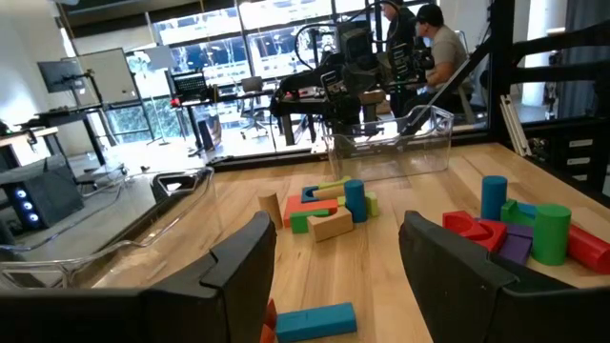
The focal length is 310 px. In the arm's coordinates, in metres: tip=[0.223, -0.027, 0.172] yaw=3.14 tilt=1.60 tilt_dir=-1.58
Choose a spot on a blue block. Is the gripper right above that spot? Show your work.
Blue block: at (329, 320)
Spot straight below the gripper: below the image
Offset right in the image: about -0.014 m
Offset up in the image: about 0.122 m
Image right, in the arm's axes = (cos(yaw), sin(yaw)) = (cos(3.14), sin(3.14)) = (-1.000, 0.002)
Image up, in the arm's axes = (-sin(yaw), cos(yaw)) = (-0.002, -1.000)
Move = offset right * image right + offset up * image up = -0.014 * (-1.000, 0.002) + 0.122 * (-0.002, -1.000) = (0.014, -0.122) m
Goal = tip + move = (0.223, -0.027) + (0.014, -0.122) = (0.237, -0.149) m
Distance to move = sqrt(0.014^2 + (-0.122)^2) = 0.123 m
Lined up (within 0.02 m)? 0.123 >= 0.02, so no
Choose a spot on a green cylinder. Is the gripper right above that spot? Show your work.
Green cylinder: at (554, 214)
Spot straight below the gripper: below the image
Offset right in the image: about 0.218 m
Offset up in the image: about 0.175 m
Image right, in the arm's axes = (cos(yaw), sin(yaw)) = (cos(3.14), sin(3.14)) = (-1.000, 0.002)
Image up, in the arm's axes = (-sin(yaw), cos(yaw)) = (-0.002, -1.000)
Move = offset right * image right + offset up * image up = 0.218 * (-1.000, 0.002) + 0.175 * (-0.002, -1.000) = (-0.218, -0.175) m
Goal = tip + move = (0.223, -0.027) + (-0.218, -0.175) = (0.005, -0.202) m
Distance to move = sqrt((-0.218)^2 + (-0.175)^2) = 0.280 m
Lined up (within 0.02 m)? 0.280 >= 0.02, so no
